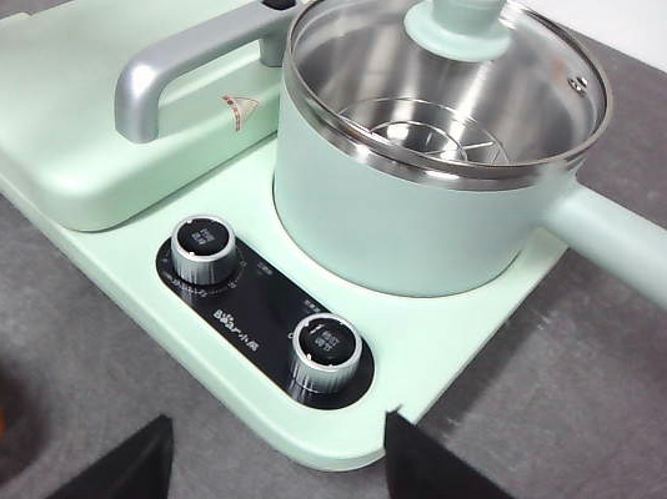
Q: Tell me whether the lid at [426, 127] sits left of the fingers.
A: No
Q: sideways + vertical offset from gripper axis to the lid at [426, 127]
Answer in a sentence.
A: You'd move 8.7cm to the right and 4.5cm up.
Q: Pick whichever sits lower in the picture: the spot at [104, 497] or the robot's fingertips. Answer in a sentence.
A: In the picture, the spot at [104, 497] appears lower than the robot's fingertips.
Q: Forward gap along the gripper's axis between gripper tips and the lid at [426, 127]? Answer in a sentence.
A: That'd be 23.9cm.
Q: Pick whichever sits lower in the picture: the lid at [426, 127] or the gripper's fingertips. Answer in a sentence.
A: The gripper's fingertips are lower in the picture.
